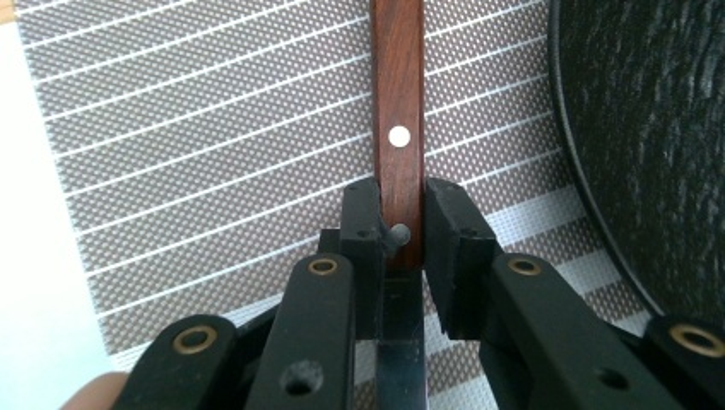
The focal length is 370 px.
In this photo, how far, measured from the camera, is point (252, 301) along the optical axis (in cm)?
11.3

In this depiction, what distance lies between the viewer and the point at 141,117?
0.387ft

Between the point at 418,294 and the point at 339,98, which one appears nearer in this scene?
the point at 418,294

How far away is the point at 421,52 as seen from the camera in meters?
0.09

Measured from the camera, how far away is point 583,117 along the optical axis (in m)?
0.10

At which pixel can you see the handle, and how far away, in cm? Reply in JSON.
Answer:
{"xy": [397, 110], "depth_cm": 9.4}

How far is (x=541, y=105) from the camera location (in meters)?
0.12

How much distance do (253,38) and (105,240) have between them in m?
0.08

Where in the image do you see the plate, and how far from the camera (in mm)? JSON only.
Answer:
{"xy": [648, 146], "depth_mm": 107}

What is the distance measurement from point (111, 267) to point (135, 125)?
45 mm

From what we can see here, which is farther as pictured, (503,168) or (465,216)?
(503,168)

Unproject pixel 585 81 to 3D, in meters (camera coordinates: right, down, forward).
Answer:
(0.062, -0.034, 0.102)

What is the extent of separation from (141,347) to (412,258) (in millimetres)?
86

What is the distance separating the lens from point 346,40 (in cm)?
12.2

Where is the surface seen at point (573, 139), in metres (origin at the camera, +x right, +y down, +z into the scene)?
(0.055, -0.017, 0.096)

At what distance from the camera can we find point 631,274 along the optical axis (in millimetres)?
93

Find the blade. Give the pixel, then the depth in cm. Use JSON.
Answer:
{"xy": [397, 340], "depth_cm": 9.2}

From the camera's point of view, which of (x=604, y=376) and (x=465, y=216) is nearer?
(x=604, y=376)

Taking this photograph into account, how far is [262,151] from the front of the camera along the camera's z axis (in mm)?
117

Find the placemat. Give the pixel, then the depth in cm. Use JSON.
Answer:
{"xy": [214, 154], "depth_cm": 11.7}

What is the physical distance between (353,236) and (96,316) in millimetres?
90
